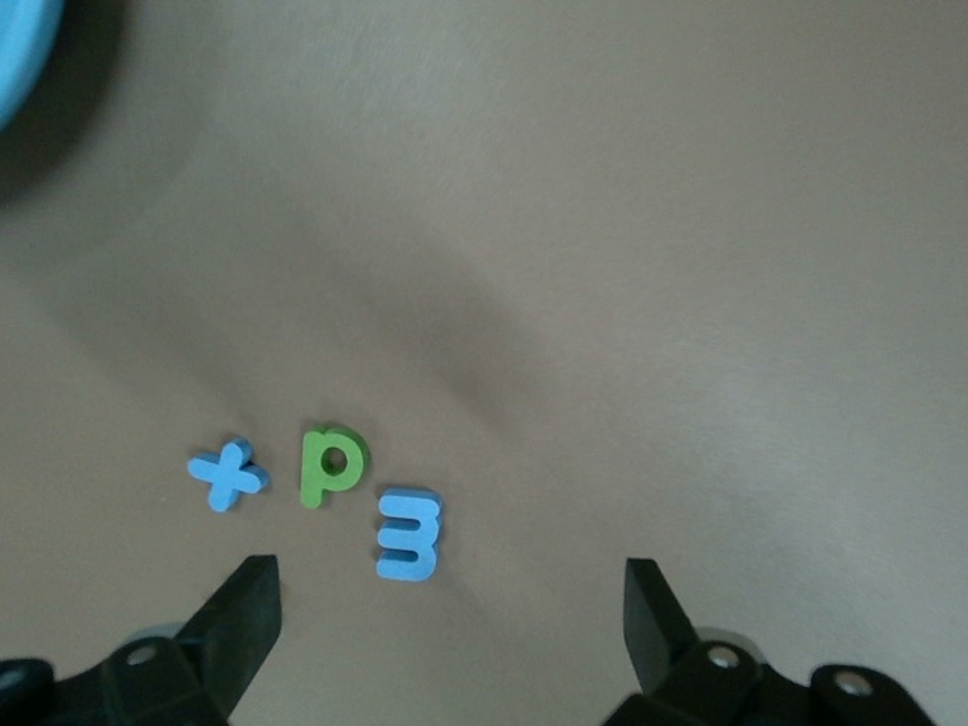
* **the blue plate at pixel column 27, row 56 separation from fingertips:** 21 centimeters
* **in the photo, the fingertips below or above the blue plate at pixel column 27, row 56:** below
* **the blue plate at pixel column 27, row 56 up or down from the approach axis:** up
